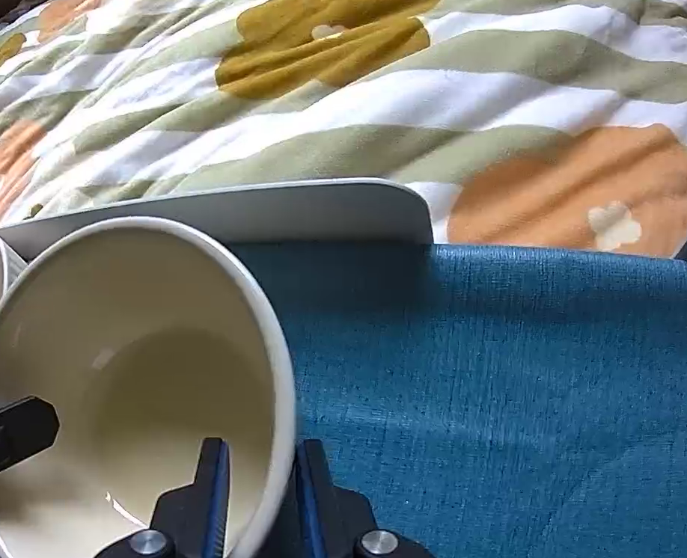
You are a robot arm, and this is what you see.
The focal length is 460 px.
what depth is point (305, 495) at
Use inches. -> 3 in
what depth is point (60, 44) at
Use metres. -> 0.66 m
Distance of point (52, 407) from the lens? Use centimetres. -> 12 cm
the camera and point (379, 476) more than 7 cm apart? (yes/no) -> Yes
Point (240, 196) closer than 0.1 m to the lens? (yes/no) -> No
